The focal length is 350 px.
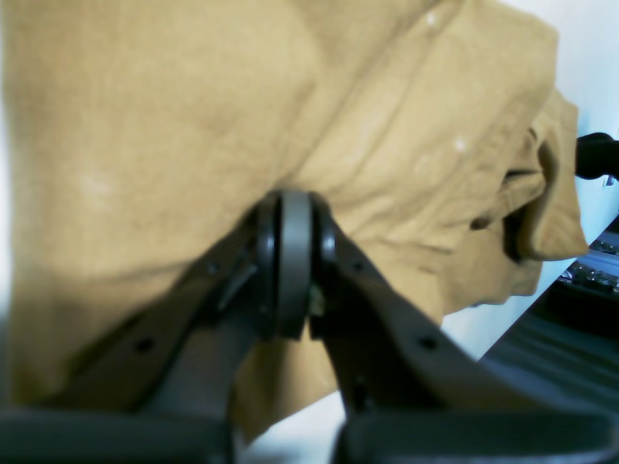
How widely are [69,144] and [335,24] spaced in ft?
0.30

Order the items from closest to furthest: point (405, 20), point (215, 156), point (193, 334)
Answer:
point (193, 334) < point (215, 156) < point (405, 20)

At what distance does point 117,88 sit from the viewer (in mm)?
83

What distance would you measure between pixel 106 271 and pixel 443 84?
150mm

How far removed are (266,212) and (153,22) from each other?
0.183 ft

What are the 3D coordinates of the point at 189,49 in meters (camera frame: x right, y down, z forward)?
(-0.032, -0.048, 0.091)

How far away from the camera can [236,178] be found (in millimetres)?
103

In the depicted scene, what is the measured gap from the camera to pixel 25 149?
0.08 m

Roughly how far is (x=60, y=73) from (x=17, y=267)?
4.8 centimetres

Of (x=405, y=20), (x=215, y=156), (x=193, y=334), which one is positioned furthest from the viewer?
(x=405, y=20)

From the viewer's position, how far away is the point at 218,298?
79 millimetres

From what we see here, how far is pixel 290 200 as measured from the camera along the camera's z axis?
0.10 m

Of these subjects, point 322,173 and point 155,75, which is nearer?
point 155,75

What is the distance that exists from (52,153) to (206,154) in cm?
3.6

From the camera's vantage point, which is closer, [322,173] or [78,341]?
[78,341]

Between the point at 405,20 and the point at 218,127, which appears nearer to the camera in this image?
the point at 218,127

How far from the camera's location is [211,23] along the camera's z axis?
0.09 m

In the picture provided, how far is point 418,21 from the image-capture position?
0.457ft

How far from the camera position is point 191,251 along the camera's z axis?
10.0 centimetres

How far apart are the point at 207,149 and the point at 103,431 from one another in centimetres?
7.3

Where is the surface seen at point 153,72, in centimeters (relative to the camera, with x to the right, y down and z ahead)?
(-4.0, -4.0, 8.7)

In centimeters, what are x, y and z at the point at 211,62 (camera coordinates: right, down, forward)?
(-2.7, -4.6, 9.4)

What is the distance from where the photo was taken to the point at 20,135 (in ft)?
0.25
